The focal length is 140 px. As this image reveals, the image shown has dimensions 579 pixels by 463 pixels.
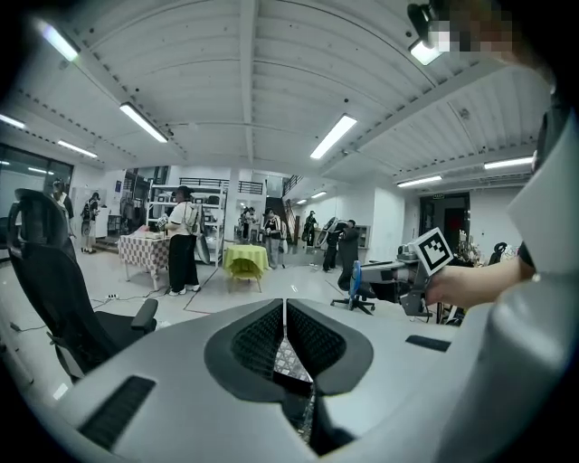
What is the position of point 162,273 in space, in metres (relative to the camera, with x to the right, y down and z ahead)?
(-2.407, 0.809, 2.022)

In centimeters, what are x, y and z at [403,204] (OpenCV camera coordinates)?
(385.1, -89.0, 366.6)

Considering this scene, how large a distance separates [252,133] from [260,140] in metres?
0.274

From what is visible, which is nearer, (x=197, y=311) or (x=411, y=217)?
(x=197, y=311)

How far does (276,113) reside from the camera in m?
1.799

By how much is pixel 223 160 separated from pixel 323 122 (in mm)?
2777

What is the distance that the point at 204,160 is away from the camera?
322.6 centimetres

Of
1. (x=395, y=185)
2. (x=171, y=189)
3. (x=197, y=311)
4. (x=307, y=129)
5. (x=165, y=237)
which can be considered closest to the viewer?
(x=197, y=311)

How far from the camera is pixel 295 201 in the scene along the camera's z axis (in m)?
5.202

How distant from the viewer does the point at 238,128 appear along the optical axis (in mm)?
2188

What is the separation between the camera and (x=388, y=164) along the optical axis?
2.804 m

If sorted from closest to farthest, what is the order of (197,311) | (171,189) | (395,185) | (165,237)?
(197,311) → (165,237) → (171,189) → (395,185)

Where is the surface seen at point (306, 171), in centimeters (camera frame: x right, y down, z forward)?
(55.5, -178.5, 381.2)

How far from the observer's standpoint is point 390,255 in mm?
3656

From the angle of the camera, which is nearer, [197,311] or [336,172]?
[197,311]

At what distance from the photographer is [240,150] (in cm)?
305.7

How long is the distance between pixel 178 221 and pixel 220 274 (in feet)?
4.892

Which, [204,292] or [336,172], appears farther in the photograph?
[336,172]

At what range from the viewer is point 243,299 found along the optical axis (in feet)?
6.031

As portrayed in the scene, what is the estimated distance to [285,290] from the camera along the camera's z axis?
226.5 centimetres

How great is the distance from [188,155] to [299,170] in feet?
10.649

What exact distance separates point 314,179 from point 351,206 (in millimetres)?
1514

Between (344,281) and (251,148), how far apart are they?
310.8 centimetres
